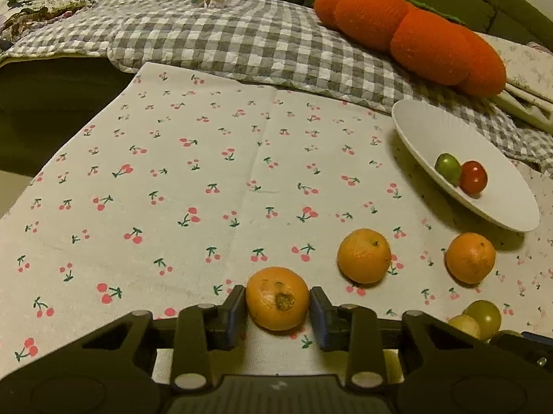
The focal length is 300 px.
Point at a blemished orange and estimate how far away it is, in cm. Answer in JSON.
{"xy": [266, 294], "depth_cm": 14.1}
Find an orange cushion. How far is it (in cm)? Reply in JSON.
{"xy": [411, 36], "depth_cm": 31.6}
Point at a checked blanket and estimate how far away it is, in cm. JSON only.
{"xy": [222, 40], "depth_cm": 33.8}
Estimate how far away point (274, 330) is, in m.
0.14
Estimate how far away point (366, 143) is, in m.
0.30
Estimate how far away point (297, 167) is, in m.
0.26
